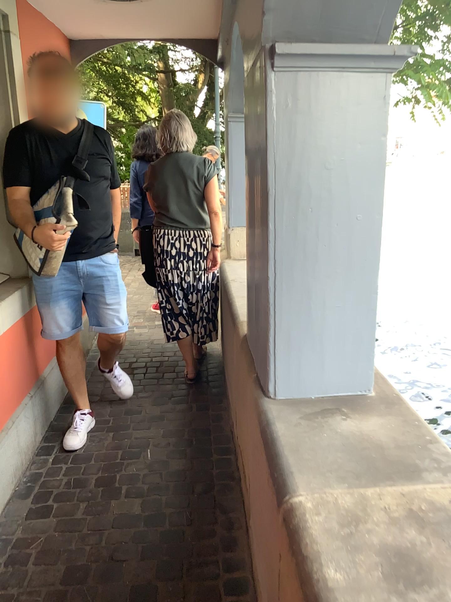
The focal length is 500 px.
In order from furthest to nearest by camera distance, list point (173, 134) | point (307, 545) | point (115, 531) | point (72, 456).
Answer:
point (173, 134), point (72, 456), point (115, 531), point (307, 545)

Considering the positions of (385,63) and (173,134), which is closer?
(385,63)

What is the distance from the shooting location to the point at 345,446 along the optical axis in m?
1.21

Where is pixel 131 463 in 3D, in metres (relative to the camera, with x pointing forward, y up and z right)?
(2.35, -0.79, -0.44)

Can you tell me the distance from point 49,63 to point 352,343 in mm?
1883

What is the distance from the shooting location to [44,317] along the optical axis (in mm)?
2451

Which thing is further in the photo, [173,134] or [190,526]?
[173,134]

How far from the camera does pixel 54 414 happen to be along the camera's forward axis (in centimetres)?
277

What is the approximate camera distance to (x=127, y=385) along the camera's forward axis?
9.80 feet

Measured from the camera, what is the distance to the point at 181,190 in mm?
2961

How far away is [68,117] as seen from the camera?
2.34m

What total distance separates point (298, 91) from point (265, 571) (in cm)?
121

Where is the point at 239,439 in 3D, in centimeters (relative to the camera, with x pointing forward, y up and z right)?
(157, -46, 5)

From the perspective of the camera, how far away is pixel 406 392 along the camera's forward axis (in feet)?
4.99

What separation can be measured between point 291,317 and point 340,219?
300 mm

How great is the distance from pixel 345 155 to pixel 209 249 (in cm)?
185

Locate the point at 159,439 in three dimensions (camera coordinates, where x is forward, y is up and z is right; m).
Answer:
(2.55, -0.74, -0.33)

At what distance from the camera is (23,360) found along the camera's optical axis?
7.89ft

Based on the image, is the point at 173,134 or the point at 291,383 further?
the point at 173,134

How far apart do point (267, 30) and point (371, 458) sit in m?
1.08

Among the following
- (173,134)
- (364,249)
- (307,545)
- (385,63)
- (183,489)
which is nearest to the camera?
(307,545)

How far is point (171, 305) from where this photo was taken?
3.14 meters

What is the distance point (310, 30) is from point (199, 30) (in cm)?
230
